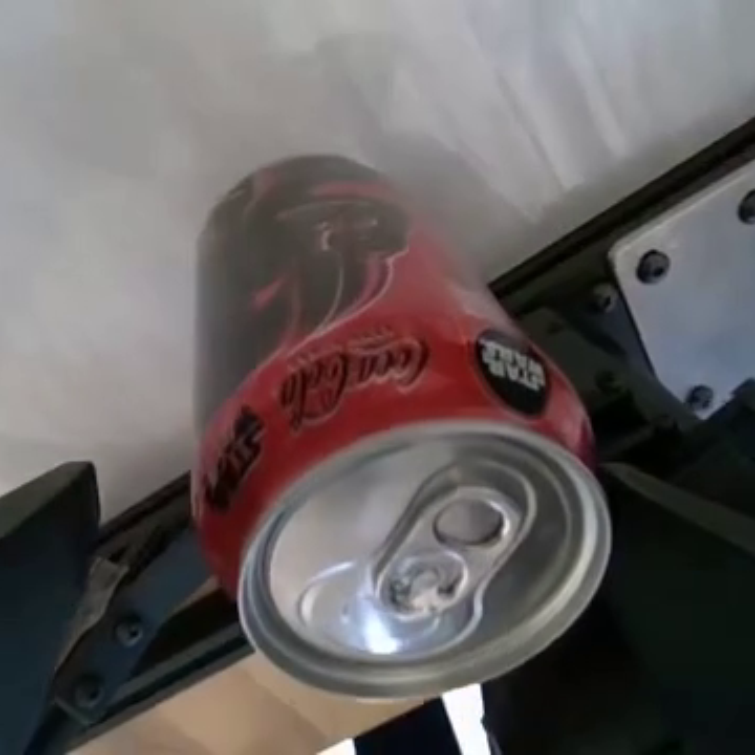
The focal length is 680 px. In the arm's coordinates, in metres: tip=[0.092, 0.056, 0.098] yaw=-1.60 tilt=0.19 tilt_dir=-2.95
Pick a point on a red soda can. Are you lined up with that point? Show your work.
Red soda can: pixel (399, 502)
Going straight down, the gripper lands at: (356, 493)
Offset right in the picture ≈ 0.006 m
Offset up in the picture ≈ 0.004 m
Picture right, in the arm's axes = (cos(yaw), sin(yaw)) = (cos(-1.60), sin(-1.60)) = (-0.029, -1.000)
Picture up, in the arm's axes = (-sin(yaw), cos(yaw)) = (1.000, -0.029)
Move = offset right * picture right + offset up * picture up = 0.006 * (-0.029, -1.000) + 0.004 * (1.000, -0.029) = (0.004, -0.006) m
Target = tip + move = (0.092, 0.056) + (0.004, -0.006) = (0.096, 0.050) m
Length of the move = sqrt(0.004^2 + (-0.006)^2) = 0.007 m
Lined up (within 0.02 m)? 0.007 < 0.02, so yes
